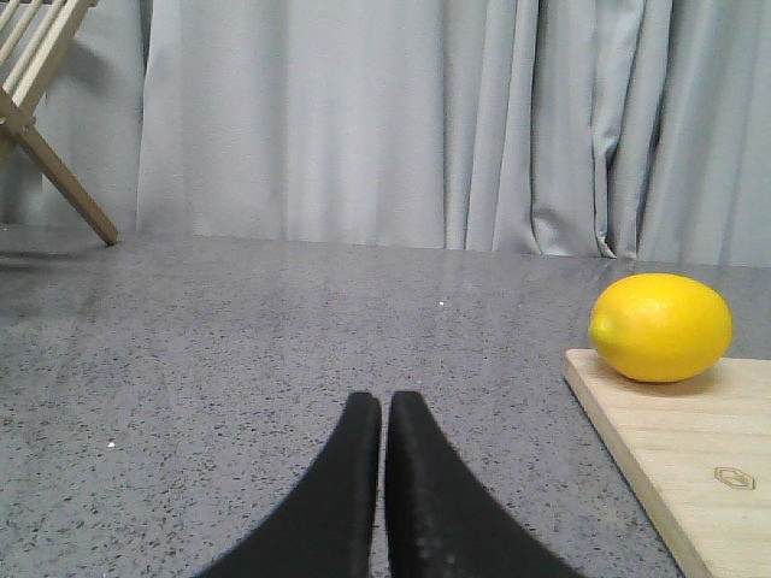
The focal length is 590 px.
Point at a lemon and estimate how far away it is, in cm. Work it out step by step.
Location: (661, 326)
Edges: (661, 273), (661, 382)
Size in pixels = 382 - 273 = 109 px
Physical size: about 6.5 cm
Distance from the camera = focal length * physical size / size in pixels = 590 * 6.5 / 109 = 35.2 cm
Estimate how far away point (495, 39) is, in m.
0.657
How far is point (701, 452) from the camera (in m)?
0.293
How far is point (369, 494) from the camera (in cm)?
7.9
